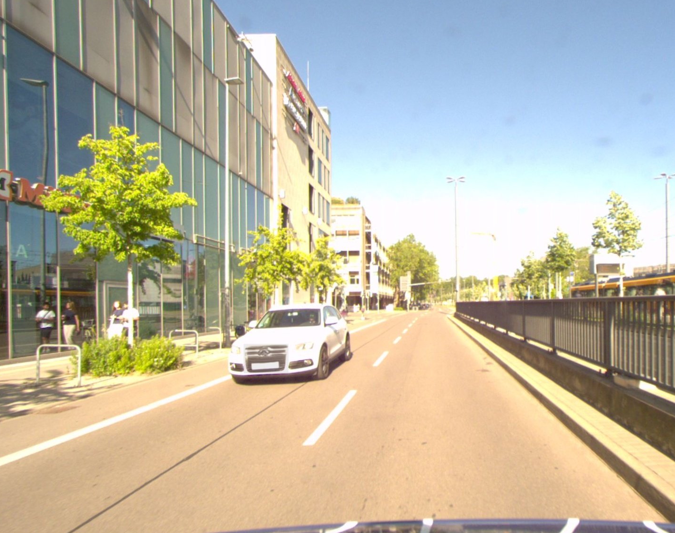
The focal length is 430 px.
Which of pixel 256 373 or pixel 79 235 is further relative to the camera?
pixel 79 235

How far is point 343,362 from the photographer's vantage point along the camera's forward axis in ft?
38.3

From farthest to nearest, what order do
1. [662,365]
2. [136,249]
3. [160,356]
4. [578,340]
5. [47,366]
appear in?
[47,366], [136,249], [160,356], [578,340], [662,365]

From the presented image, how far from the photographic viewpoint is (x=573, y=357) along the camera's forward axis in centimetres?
590

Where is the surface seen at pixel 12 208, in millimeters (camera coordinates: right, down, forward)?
(-8454, -1458, 13979)

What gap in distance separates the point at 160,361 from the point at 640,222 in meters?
20.0

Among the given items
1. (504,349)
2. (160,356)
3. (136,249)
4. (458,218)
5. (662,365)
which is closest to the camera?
(662,365)

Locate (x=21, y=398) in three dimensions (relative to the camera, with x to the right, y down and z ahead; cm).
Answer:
(-586, 260, 955)

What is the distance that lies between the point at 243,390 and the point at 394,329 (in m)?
17.4

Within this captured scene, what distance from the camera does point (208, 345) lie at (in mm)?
18732

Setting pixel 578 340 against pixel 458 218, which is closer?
pixel 578 340

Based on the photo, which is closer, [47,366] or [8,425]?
[8,425]

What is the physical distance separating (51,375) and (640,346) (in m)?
13.2

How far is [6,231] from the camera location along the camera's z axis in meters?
13.6

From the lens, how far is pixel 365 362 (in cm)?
1221

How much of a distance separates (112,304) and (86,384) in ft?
22.4

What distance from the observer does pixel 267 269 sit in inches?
834

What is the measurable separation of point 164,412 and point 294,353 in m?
2.37

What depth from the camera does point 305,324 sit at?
1200 cm

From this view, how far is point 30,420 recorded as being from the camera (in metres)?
8.06

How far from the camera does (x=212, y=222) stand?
24.3 meters

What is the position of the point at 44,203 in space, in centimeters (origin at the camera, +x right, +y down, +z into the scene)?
(-673, -141, 1223)

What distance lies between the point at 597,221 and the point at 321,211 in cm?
3006
